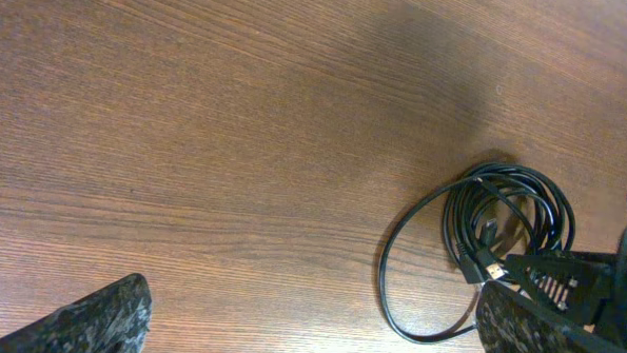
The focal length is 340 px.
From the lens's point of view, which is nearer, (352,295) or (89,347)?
(89,347)

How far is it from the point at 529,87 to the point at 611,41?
0.169 metres

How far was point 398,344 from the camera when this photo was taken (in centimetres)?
34.3

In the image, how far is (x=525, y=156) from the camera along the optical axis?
1.300 feet

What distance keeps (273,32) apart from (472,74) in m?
0.222

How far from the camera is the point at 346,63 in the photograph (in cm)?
32.3

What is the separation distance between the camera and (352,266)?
32.6cm

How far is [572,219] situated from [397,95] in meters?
0.240

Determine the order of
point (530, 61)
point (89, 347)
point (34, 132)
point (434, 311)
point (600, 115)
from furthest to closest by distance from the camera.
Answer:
1. point (600, 115)
2. point (530, 61)
3. point (434, 311)
4. point (34, 132)
5. point (89, 347)

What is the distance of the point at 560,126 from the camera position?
0.415 metres

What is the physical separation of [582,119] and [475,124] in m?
0.176

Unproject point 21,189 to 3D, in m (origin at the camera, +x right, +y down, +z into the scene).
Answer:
(-0.207, 0.009, 0.245)

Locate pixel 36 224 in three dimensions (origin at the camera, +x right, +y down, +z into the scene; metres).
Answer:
(-0.199, 0.035, 0.248)

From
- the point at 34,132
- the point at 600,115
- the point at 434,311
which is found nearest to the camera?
the point at 34,132

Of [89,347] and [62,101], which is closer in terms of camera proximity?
[89,347]

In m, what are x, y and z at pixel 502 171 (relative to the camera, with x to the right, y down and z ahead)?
(0.205, -0.006, 0.364)

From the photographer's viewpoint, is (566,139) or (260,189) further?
(566,139)

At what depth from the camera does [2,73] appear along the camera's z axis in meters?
0.241

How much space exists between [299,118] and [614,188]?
0.449 meters

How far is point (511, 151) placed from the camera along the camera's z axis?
15.34 inches

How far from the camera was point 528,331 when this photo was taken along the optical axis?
0.244 feet

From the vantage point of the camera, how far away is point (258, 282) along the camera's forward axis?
29.8 centimetres

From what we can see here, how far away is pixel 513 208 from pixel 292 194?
0.782ft
